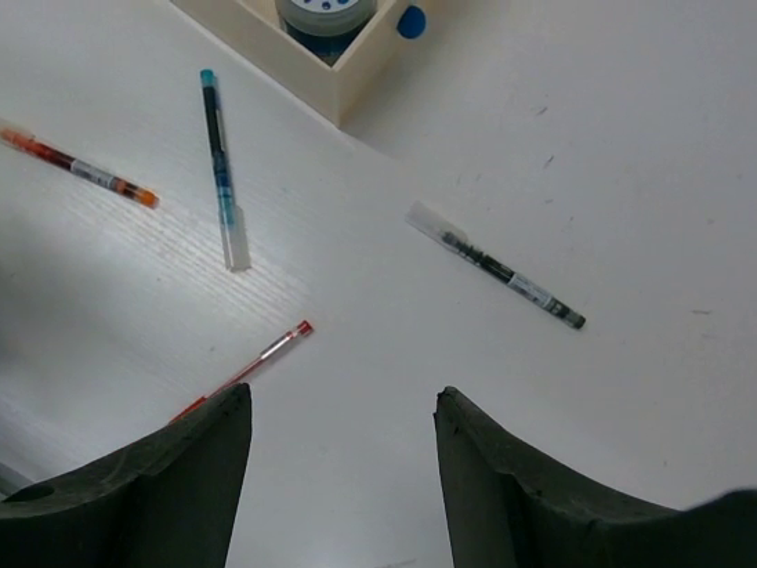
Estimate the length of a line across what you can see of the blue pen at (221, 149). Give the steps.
Physical size ~ 14.2 cm
Edges: (210, 70), (238, 270)
Apparent size = sqrt((238 - 210)**2 + (270 - 70)**2) = 202 px
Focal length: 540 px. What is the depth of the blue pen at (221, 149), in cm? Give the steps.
Distance = focal length * physical size / apparent size = 540 * 14.2 / 202 = 38.0 cm
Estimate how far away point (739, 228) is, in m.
0.377
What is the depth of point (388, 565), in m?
0.356
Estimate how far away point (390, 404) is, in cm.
36.4
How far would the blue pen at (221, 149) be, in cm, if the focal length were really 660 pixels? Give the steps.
Distance = focal length * physical size / apparent size = 660 * 14.2 / 202 = 46.4 cm
